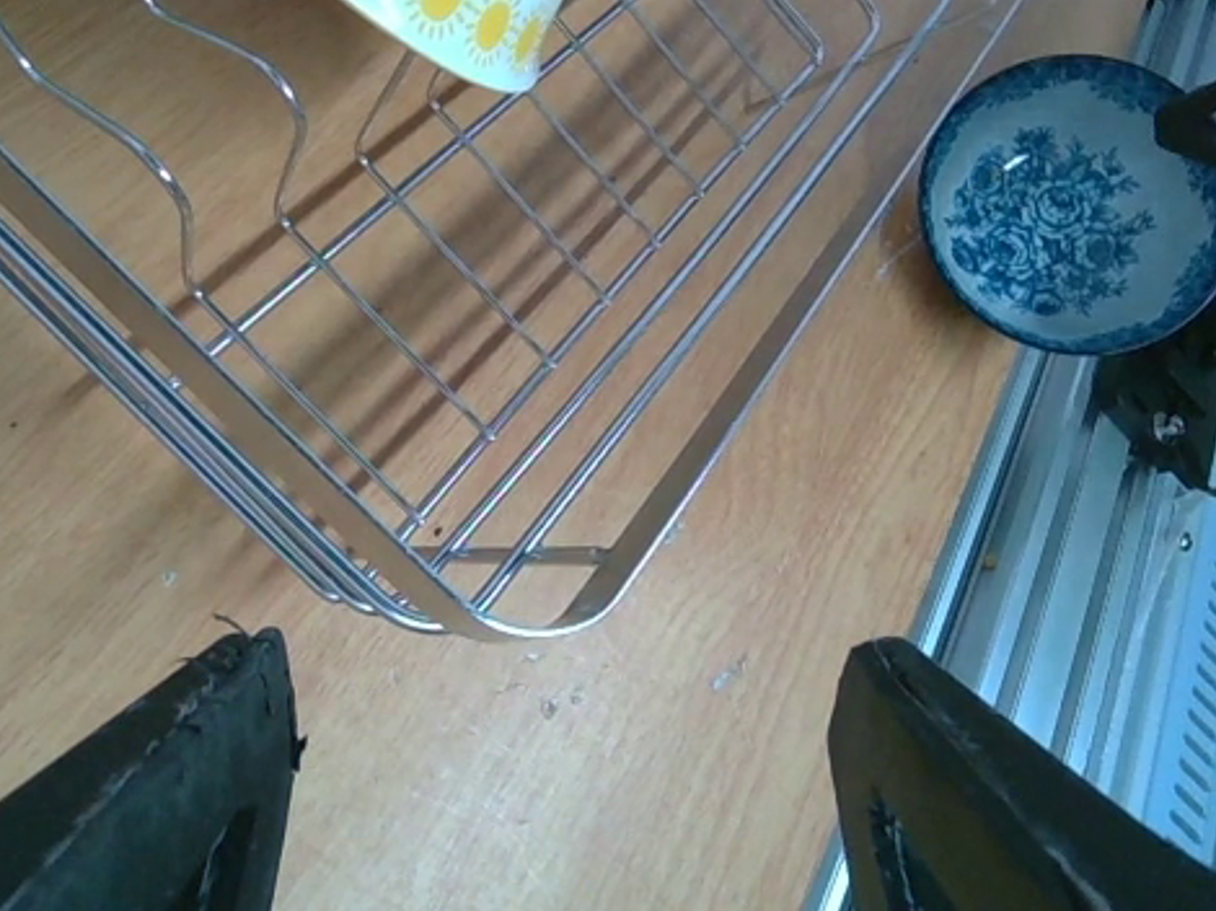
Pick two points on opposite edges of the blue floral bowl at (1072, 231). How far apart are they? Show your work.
Physical span ≈ 12.7 cm
Edge pixels: (995, 75), (1157, 340)
Span in pixels = √((1157 − 995)² + (340 − 75)²) = 311 px
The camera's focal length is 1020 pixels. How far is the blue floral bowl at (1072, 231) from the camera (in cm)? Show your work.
Depth = focal length × physical span ÷ span in pixels = 1020 × 12.7 ÷ 311 = 41.7 cm
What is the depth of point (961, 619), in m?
0.366
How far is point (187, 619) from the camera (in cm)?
23.8
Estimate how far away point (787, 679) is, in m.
0.319
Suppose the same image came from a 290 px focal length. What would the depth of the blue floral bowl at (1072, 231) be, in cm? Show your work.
Depth = focal length × physical span ÷ span in pixels = 290 × 12.7 ÷ 311 = 11.8 cm
